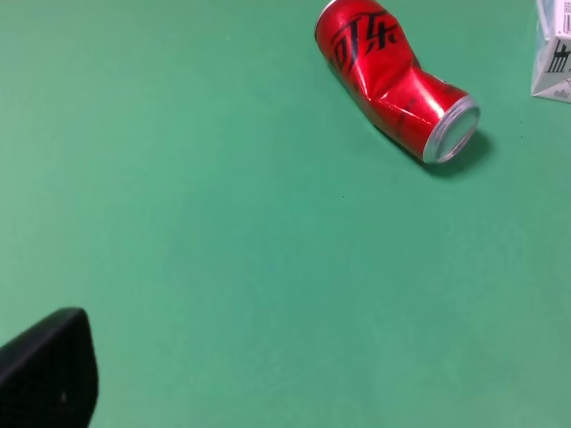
Query: is the gripper right of the red soda can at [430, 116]
Result: No.
Query: Tell me the along-axis distance from the gripper's tips to the red soda can. Tell me briefly.
Result: 268 mm forward.
